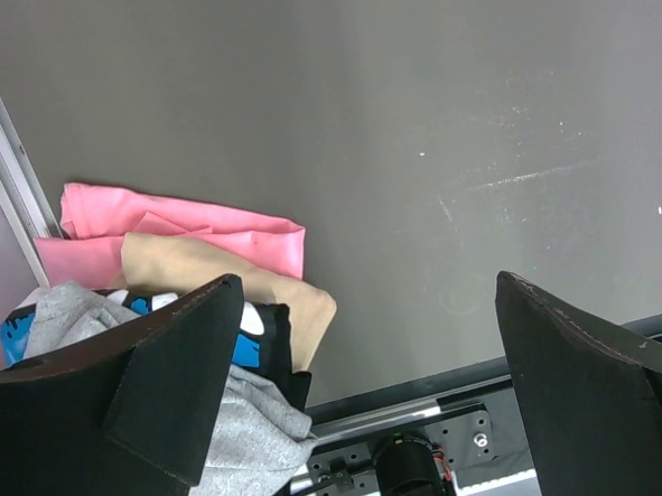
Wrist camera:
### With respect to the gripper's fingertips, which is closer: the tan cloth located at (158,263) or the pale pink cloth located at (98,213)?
tan cloth

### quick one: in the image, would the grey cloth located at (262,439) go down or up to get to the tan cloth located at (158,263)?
up

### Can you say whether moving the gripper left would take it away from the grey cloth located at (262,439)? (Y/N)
N

